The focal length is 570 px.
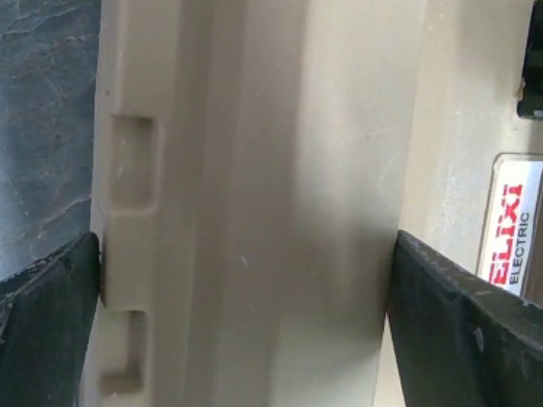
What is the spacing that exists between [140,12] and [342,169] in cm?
5.7

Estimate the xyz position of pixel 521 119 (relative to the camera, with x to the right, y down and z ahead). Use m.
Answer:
(0.077, -0.026, 0.177)

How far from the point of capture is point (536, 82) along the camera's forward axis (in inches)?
6.84

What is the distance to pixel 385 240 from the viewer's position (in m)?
0.133

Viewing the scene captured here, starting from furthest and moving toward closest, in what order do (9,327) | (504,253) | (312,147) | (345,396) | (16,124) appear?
(16,124)
(504,253)
(345,396)
(312,147)
(9,327)

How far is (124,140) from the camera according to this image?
13.3 centimetres

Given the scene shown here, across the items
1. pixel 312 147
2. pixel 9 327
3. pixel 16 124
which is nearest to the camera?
pixel 9 327

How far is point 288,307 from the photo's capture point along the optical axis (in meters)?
0.125

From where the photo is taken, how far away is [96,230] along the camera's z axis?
0.145 meters

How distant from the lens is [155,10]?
0.125 meters

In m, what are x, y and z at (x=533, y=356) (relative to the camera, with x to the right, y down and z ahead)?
(0.033, 0.019, 0.074)

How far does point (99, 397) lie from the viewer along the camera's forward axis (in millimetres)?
147

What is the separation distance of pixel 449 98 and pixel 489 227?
4.6 centimetres

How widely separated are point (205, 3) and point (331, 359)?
0.086 metres

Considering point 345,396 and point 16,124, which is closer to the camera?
point 345,396

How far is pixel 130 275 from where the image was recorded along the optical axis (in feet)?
0.465

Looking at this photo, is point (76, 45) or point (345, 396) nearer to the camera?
point (345, 396)

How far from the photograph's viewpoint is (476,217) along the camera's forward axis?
0.178 metres

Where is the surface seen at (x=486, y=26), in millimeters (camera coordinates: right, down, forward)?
(61, -50, 161)

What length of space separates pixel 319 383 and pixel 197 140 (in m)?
0.063

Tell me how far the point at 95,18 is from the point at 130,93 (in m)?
0.194

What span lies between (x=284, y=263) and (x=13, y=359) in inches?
2.17

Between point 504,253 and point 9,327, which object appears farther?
point 504,253
